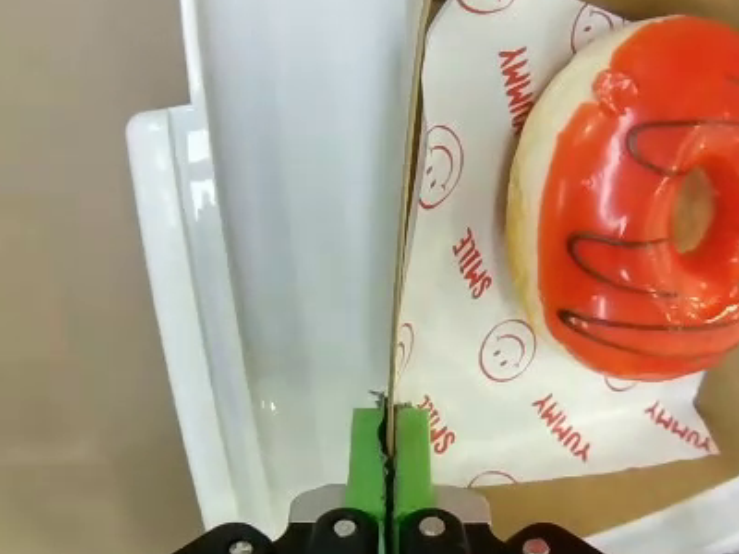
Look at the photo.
hey which is further back, the spot at (516,207) or the spot at (529,388)

spot at (529,388)

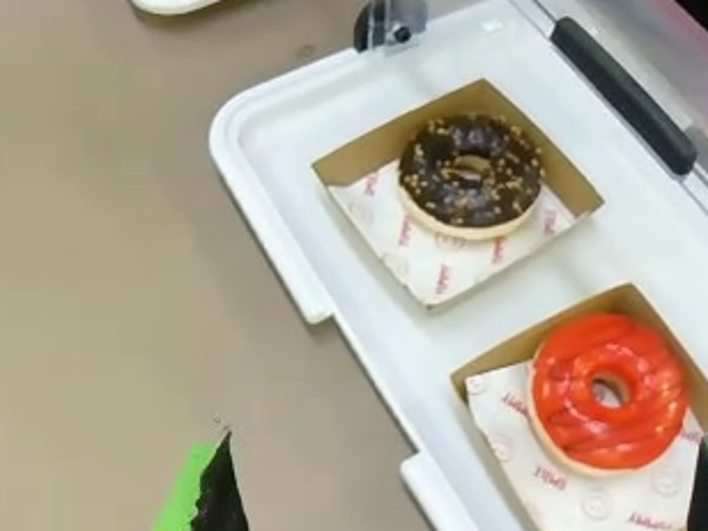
hey which is further back, the spot at (378,304) or the spot at (293,63)

spot at (293,63)

